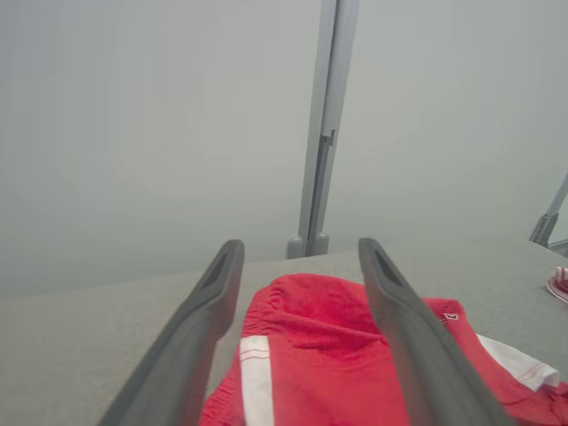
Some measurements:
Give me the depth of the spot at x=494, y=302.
That's 33.3 cm.
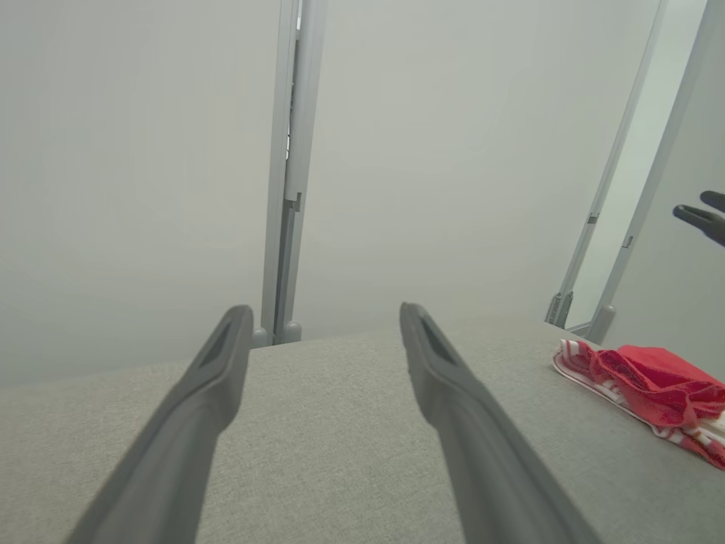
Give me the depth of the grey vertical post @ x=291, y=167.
That's 63.1 cm.
